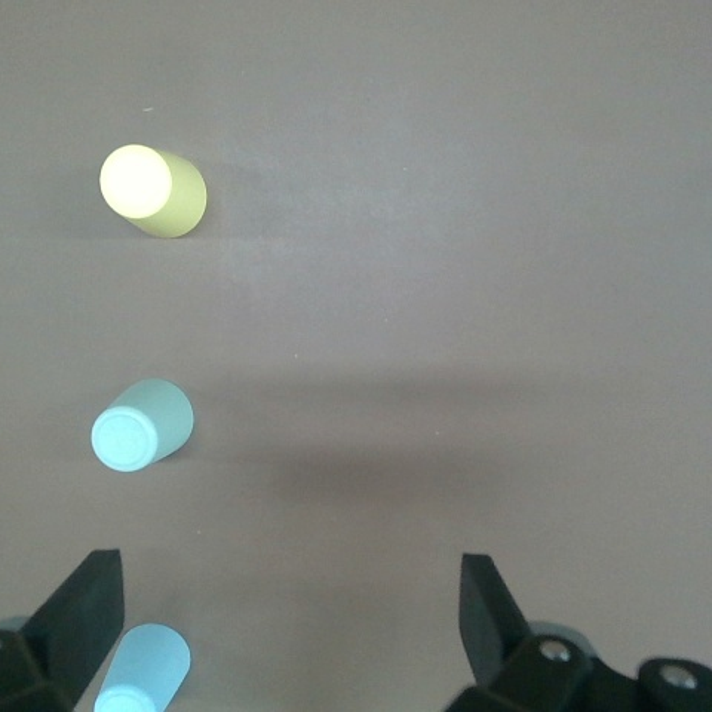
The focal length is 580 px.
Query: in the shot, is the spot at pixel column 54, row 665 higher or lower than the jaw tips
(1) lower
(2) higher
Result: 1
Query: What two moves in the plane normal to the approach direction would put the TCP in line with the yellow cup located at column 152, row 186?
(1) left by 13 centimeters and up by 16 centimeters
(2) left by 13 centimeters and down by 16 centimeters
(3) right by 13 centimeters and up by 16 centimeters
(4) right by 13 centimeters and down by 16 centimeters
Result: 1
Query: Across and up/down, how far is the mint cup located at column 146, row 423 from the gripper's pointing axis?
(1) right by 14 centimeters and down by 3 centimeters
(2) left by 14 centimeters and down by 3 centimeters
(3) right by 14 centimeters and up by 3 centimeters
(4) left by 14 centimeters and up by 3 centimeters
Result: 2
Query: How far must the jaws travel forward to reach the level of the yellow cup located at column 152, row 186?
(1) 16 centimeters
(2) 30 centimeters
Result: 2
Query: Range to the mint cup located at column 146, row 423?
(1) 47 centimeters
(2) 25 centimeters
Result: 1
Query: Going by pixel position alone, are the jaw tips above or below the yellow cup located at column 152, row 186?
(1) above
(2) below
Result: 2
